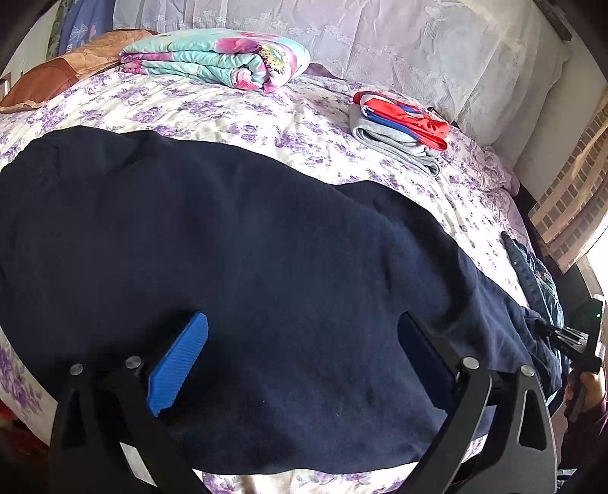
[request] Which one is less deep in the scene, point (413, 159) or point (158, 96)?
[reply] point (158, 96)
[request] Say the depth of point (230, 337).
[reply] 0.107 m
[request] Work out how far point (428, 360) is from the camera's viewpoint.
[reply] 0.077 m
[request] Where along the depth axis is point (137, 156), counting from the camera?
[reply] 0.127 m
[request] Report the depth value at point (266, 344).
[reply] 0.111 m
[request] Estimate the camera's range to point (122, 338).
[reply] 0.081 m
